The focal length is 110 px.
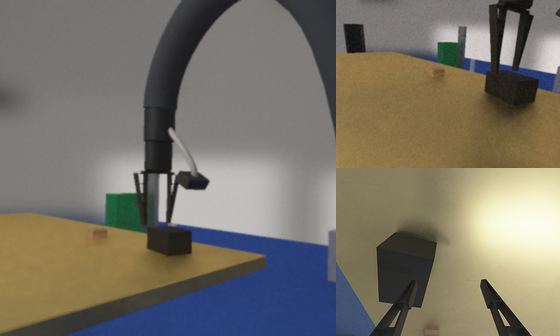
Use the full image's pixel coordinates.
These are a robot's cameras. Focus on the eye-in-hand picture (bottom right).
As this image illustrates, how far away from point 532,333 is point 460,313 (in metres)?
0.261

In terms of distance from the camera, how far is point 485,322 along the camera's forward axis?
0.960ft

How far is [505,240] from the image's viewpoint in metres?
0.171

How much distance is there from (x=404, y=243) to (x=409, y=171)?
86 mm

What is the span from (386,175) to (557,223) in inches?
9.66

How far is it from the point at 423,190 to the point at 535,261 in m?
0.221

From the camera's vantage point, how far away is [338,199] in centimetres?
13.6

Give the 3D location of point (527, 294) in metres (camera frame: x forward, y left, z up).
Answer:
(0.238, -0.179, -0.096)

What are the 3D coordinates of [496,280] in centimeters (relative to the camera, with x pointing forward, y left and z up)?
(21.4, -9.8, -5.7)

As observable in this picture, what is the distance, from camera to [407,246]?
13.4 cm

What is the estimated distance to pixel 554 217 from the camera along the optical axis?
0.154m

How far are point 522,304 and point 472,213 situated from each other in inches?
9.99

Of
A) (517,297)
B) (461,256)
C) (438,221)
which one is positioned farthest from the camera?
(517,297)

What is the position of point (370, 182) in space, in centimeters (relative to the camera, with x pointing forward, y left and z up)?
(12.8, 9.4, 8.4)

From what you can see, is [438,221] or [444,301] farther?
[444,301]

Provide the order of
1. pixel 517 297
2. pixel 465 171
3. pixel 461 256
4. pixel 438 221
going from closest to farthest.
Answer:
pixel 465 171
pixel 438 221
pixel 461 256
pixel 517 297

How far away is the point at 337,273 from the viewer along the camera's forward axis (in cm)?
112.7

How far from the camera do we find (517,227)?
16.1cm

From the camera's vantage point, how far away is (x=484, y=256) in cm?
18.5

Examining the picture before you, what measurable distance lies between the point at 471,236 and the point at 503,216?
5.2 cm

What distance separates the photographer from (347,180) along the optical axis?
0.414 feet

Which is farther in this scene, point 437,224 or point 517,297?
point 517,297
